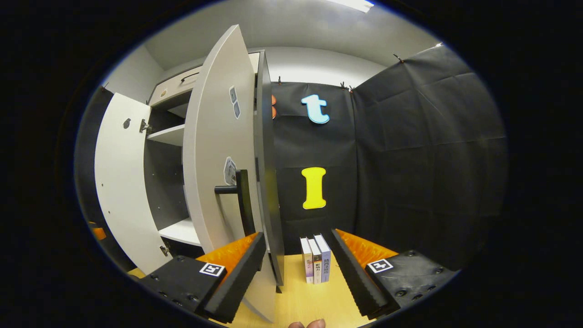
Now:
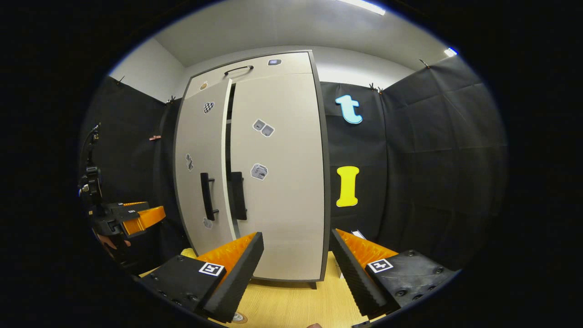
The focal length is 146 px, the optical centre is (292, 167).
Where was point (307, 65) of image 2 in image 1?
[256, 65]
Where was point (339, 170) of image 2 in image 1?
[303, 172]
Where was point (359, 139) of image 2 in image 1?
[326, 139]
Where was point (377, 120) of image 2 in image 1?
[346, 119]
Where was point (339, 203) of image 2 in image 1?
[305, 205]
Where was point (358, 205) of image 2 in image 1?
[327, 207]
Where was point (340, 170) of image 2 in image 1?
[306, 171]
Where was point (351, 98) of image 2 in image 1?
[318, 97]
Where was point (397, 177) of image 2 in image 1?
[368, 177]
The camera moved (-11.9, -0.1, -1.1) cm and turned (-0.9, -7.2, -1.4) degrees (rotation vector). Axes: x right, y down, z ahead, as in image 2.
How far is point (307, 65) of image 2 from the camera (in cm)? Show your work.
In image 1: (256, 65)
Lens distortion: too large to triangulate
Depth by eye ~ 36.4 cm
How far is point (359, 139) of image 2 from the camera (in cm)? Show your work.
In image 1: (326, 139)
Lens distortion: too large to triangulate
Depth by eye ~ 91.9 cm
